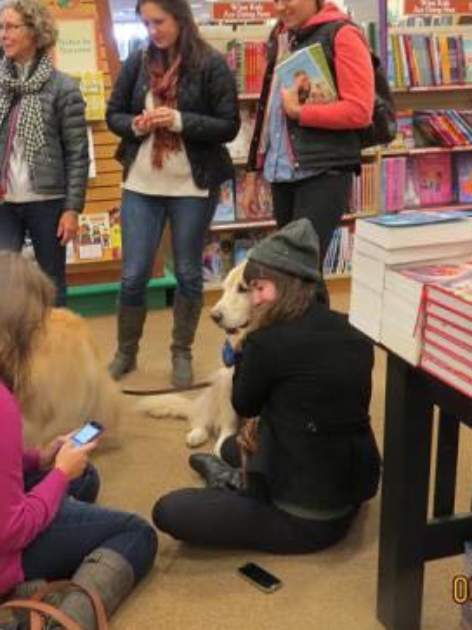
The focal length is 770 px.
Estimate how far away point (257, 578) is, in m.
2.213
